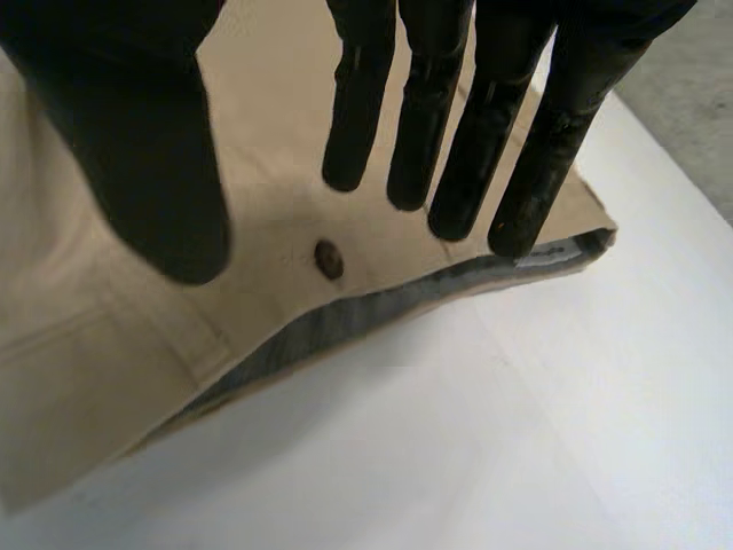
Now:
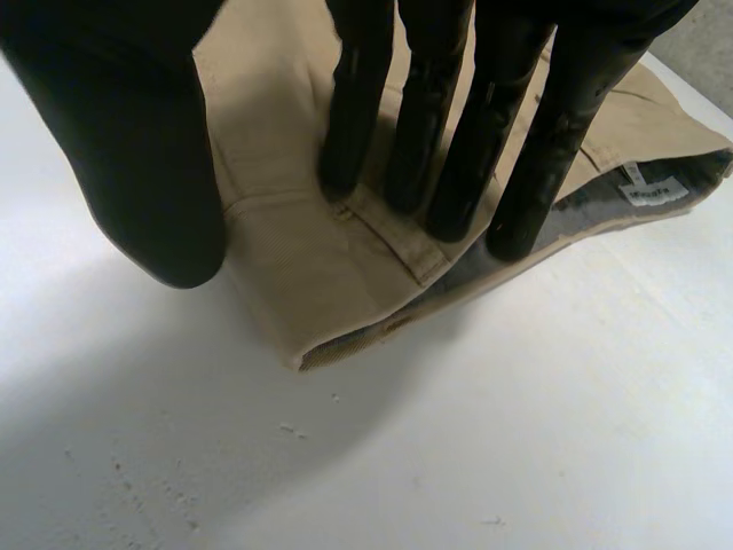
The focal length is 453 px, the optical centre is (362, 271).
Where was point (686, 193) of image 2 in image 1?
[579, 253]
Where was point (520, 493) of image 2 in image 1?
out of view
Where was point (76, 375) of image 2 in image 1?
out of view
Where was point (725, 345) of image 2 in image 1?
[568, 410]
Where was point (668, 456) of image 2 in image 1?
[466, 519]
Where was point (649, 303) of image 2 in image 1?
[503, 367]
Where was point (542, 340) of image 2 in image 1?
[371, 407]
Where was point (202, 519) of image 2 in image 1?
out of view
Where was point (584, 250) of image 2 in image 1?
[450, 313]
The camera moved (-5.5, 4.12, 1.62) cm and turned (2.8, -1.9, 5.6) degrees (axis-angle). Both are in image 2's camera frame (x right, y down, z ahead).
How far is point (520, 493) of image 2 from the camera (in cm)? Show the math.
In image 1: out of view, so can't triangulate
Depth: about 13.7 cm
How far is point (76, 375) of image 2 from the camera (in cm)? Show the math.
In image 1: out of view, so can't triangulate
Depth: about 10.8 cm
